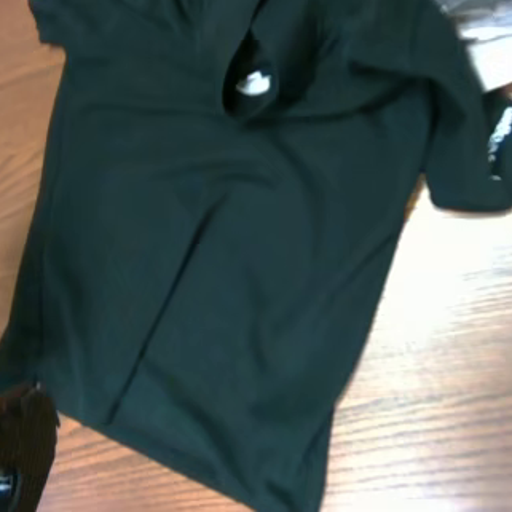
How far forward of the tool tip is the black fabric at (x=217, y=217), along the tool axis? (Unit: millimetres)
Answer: 365 millimetres
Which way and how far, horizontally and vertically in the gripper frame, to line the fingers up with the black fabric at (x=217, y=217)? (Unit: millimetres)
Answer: Left: 76 millimetres, down: 123 millimetres
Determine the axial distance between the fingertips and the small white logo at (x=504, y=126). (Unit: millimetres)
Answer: 311 millimetres
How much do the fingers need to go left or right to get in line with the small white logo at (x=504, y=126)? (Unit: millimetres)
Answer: Right: 153 millimetres
